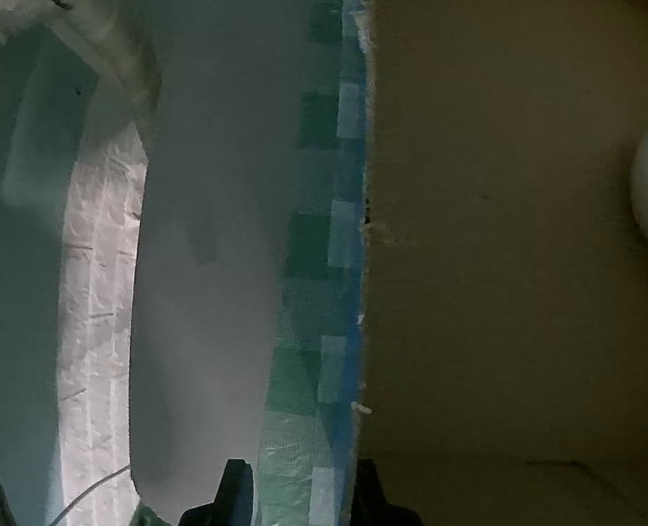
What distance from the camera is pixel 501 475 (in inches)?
6.19

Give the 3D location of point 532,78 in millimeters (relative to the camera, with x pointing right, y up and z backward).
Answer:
(107, 102, -195)

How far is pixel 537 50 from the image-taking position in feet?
0.656

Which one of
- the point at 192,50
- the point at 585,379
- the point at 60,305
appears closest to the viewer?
the point at 585,379

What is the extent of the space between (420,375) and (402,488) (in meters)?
0.051

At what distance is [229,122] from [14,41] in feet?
0.792

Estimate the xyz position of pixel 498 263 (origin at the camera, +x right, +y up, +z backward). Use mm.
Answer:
(77, 3, -184)

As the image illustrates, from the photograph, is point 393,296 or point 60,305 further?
point 60,305

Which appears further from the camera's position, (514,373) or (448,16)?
(448,16)

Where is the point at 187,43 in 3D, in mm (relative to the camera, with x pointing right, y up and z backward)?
(-66, 118, -199)

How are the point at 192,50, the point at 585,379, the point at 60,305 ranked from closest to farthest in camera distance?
the point at 585,379, the point at 192,50, the point at 60,305

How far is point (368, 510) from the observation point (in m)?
0.084

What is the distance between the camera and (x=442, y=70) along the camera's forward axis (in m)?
0.194

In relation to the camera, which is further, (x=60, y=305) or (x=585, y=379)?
(x=60, y=305)

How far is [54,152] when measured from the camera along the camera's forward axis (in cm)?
42.5

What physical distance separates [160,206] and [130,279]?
500mm

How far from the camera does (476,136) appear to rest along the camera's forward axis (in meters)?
0.190

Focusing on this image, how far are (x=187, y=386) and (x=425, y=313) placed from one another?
0.364ft

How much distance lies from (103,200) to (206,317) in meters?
0.446

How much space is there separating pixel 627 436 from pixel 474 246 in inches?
5.16

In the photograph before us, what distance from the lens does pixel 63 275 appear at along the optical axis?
46.5 centimetres

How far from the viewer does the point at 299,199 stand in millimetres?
191

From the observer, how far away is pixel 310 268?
18.8 centimetres
